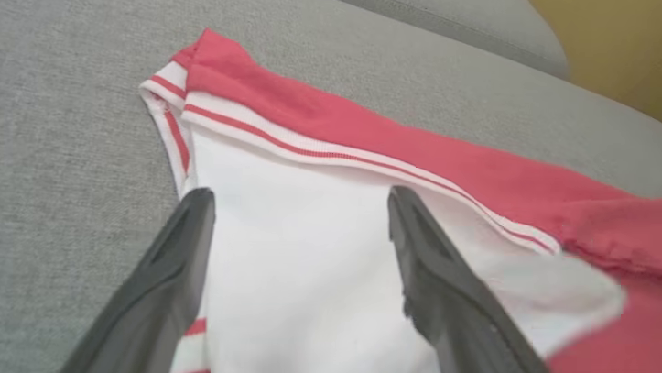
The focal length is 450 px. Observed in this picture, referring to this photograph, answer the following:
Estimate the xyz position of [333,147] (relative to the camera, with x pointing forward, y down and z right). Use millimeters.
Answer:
(196, -17, 1)

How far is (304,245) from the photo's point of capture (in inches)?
6.41

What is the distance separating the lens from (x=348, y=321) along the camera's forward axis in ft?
0.494

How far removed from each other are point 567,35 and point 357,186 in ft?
2.550

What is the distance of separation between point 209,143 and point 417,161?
9.9 centimetres

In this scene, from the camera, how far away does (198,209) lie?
0.313 ft

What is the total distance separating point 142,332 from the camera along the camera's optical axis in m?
0.068

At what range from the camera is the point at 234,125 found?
0.181 metres

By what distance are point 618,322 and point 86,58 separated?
0.879ft

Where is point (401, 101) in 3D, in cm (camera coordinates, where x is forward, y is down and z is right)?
(26.9, -5.1, 4.1)

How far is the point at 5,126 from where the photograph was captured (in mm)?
144

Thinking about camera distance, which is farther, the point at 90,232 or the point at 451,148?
the point at 451,148

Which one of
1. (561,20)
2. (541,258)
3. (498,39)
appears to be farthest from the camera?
(561,20)

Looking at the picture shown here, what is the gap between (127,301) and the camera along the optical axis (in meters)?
0.071

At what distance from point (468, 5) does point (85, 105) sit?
57.5cm

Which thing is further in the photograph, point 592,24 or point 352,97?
point 592,24

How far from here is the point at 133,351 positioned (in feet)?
0.211

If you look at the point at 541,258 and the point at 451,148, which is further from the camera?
the point at 451,148

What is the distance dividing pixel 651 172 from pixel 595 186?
0.546 ft

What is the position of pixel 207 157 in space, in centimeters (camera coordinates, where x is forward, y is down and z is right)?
(16.9, -1.1, -4.8)

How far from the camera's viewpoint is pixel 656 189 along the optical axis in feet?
1.180

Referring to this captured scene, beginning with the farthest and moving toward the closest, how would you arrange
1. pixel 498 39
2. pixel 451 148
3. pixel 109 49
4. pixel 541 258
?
pixel 498 39 → pixel 451 148 → pixel 541 258 → pixel 109 49

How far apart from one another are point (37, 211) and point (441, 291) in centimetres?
12.2
